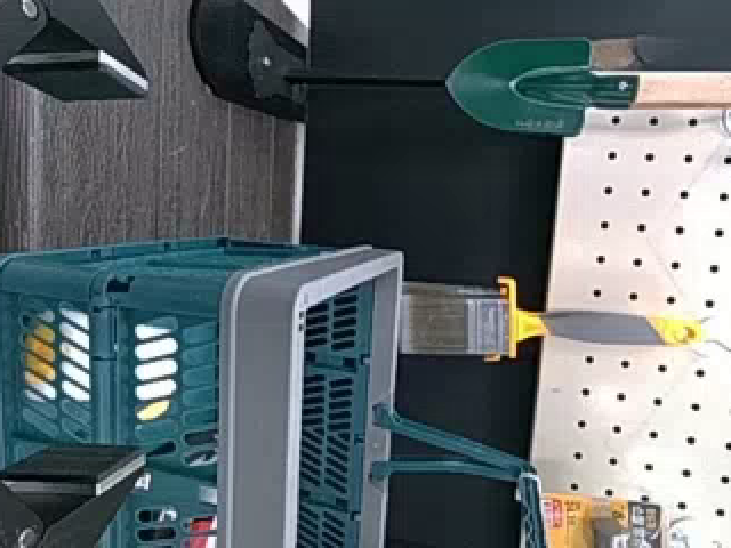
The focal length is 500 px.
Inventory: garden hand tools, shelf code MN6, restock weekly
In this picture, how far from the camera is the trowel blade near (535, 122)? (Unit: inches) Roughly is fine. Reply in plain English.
Estimated at 13 in.

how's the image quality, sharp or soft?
a bit soft and low-res

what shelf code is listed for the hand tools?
MN6

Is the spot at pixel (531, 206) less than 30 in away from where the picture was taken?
yes

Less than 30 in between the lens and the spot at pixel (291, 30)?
yes

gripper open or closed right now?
open, jaws well apart

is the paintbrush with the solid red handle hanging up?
it's hanging, but handle is grey and yellow

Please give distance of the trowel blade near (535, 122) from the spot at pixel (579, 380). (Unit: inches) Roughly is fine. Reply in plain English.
I'd say 9 in.

